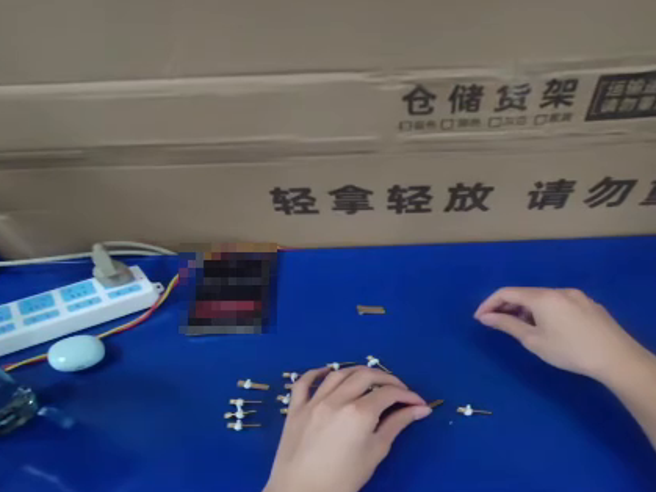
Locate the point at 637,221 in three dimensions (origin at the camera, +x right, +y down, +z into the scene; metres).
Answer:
(0.343, -0.037, 0.555)

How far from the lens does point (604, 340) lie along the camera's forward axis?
0.335 meters

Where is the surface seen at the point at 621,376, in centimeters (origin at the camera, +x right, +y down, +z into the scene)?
(20.4, 11.5, 31.2)

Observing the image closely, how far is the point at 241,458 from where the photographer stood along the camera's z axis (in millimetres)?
424

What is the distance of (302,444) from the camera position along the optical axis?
302 millimetres

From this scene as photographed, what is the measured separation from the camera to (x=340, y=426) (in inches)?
11.71

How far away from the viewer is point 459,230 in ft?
1.897

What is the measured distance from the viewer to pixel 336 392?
0.331 m

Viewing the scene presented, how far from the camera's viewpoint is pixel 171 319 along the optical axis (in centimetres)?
51.8

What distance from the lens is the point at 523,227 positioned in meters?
0.569

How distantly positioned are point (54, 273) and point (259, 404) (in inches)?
15.84

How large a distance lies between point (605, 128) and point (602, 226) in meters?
0.154

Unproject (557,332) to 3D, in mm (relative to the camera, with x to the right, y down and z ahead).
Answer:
(174, 83, 356)

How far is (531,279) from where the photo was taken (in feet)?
1.949
